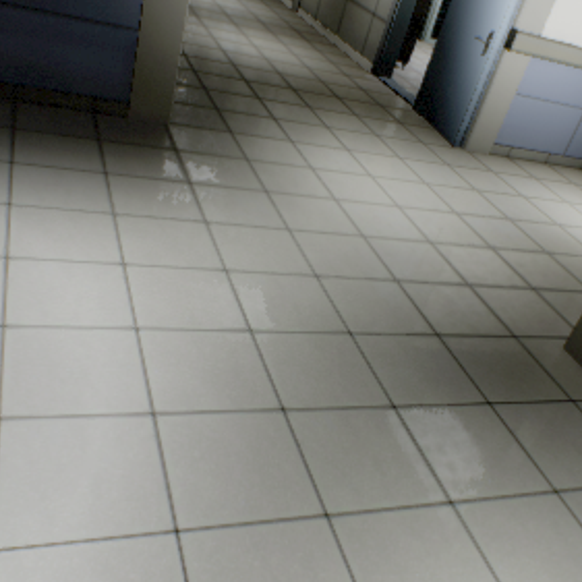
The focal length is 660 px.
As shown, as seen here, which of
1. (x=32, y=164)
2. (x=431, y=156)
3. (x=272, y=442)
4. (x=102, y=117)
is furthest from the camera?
(x=431, y=156)

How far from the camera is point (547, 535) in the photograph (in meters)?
2.36

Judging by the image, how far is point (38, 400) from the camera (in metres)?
2.29

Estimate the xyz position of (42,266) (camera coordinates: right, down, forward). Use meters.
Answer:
(-1.09, -0.11, 2.97)

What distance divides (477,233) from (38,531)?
3.62m

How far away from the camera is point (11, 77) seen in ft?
14.5

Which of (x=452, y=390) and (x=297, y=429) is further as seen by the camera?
(x=452, y=390)

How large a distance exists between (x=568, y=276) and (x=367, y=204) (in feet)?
4.74

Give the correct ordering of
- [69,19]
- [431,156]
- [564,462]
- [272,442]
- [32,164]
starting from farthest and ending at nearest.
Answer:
[431,156], [69,19], [32,164], [564,462], [272,442]

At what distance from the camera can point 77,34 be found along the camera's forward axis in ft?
14.4

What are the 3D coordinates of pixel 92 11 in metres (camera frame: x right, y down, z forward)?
(-1.27, -1.80, 4.33)

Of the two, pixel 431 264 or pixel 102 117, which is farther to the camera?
pixel 102 117

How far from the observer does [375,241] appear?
410 cm

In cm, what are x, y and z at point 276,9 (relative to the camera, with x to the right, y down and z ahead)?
(-21, -437, 1038)

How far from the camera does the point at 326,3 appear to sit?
958cm

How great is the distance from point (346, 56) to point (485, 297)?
228 inches

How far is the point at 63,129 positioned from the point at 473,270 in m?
2.76

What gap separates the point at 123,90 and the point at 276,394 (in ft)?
9.63

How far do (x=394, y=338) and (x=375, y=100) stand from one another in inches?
180

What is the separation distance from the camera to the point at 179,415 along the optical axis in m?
2.40

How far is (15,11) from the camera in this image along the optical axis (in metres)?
4.21

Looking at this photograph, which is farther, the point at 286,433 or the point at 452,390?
the point at 452,390

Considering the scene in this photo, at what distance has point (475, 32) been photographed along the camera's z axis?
240 inches
